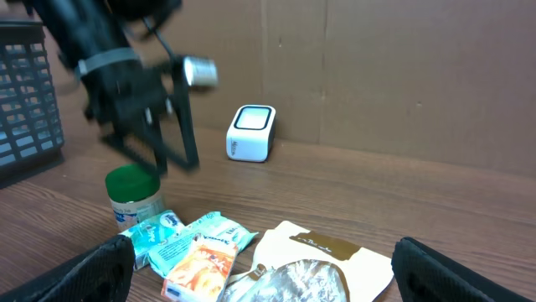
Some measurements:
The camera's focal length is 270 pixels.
Question: how much further forward from the fingertips to the jar at column 132, row 185
[centimetres]
Answer: 21.9

Question: How far should you strafe to line up with the jar at column 132, row 185? [centimetres] Use signs: + is right.
Answer: -16.9

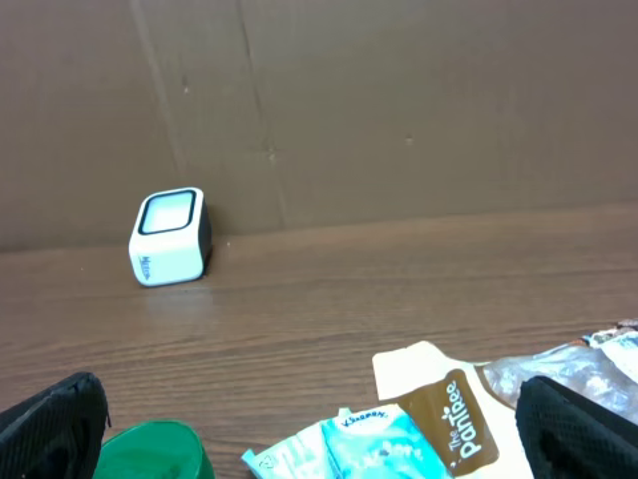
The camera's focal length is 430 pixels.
Question: how much further forward from the fingertips to the green lid at column 157, row 450
[centimetres]
Answer: 7.9

Question: How far should you strafe to line up with the green lid at column 157, row 450? [centimetres] Positive means right.
Answer: -7.9

